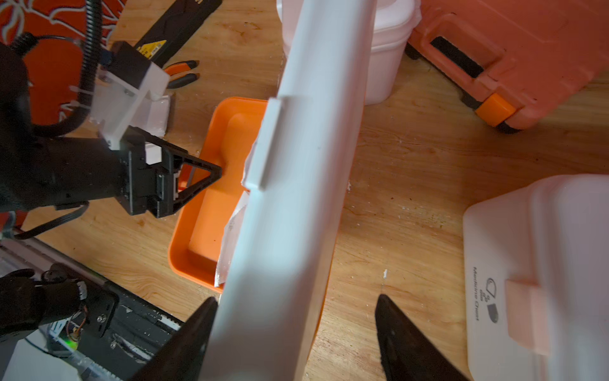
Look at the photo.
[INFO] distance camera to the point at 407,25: 23 centimetres
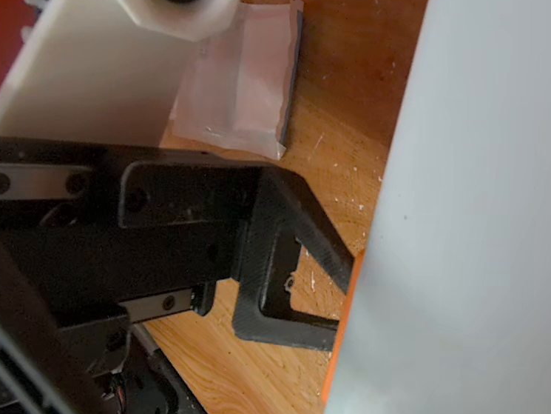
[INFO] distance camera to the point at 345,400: 11 centimetres
